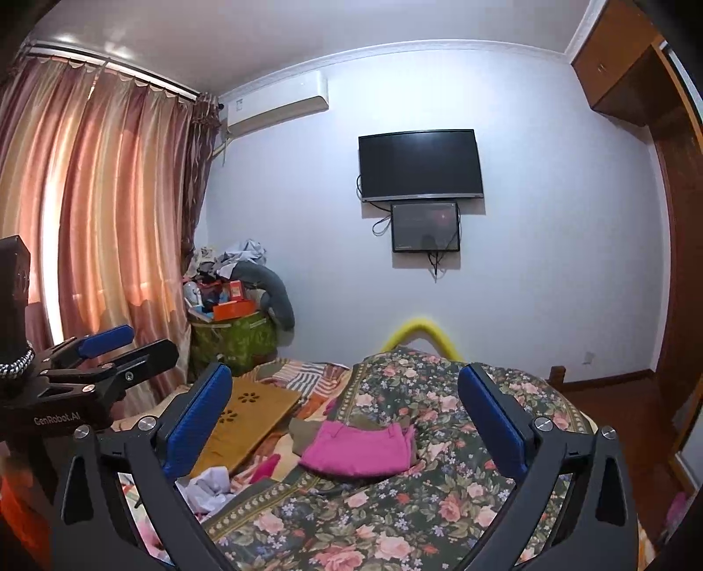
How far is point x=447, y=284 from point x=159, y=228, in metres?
My estimate is 1.9 metres.
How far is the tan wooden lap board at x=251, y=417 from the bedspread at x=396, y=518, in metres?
My estimate is 0.6 metres.
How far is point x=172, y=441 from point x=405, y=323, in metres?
My estimate is 1.7 metres.
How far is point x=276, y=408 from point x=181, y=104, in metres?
My estimate is 2.4 metres.
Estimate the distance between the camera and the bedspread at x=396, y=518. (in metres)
I'd say 0.3 metres.
